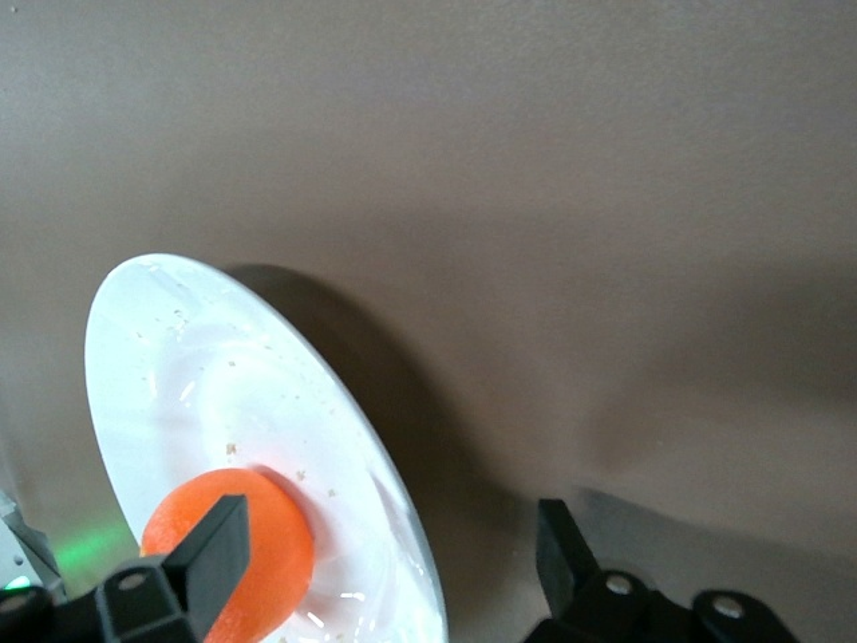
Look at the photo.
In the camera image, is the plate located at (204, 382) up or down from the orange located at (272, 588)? Up
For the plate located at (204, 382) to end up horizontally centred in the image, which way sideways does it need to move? Right
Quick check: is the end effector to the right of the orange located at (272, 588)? Yep
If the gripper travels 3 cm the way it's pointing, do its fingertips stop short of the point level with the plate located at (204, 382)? Yep
